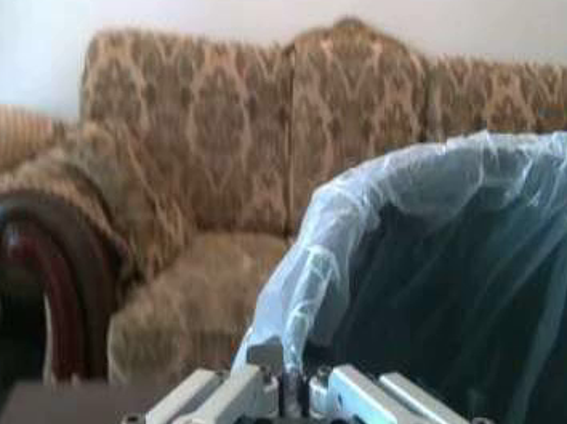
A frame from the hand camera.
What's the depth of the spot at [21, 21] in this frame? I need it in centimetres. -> Around 202.8 centimetres.
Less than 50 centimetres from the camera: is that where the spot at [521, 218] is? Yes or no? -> Yes.
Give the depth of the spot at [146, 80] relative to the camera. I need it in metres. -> Around 1.848 metres.
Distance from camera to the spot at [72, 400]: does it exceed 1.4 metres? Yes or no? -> No.
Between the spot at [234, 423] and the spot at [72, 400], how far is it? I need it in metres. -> Around 0.820 metres.
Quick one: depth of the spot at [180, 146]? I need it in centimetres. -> Around 186.9 centimetres.
